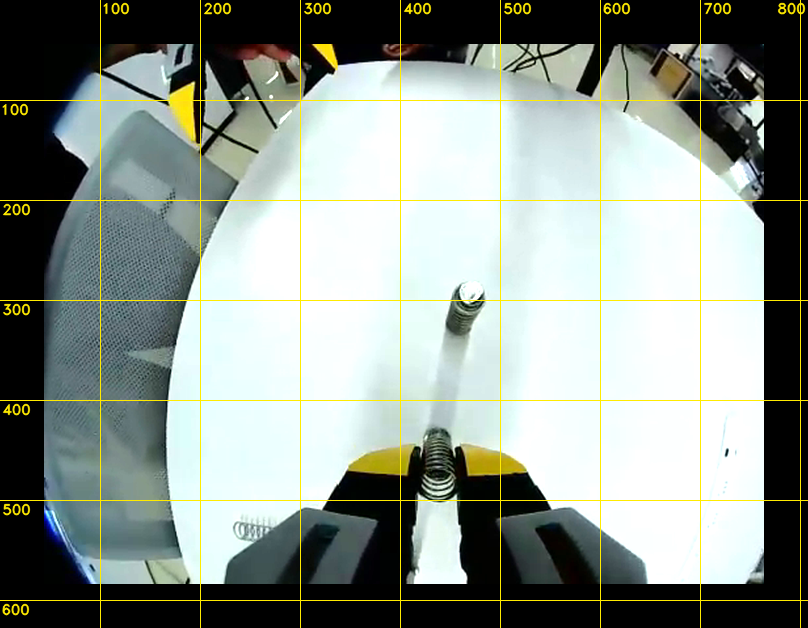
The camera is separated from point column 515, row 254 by 18.8cm.
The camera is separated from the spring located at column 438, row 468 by 10.0cm.
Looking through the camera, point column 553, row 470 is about 14.4cm away.
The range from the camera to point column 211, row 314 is 19.8cm.
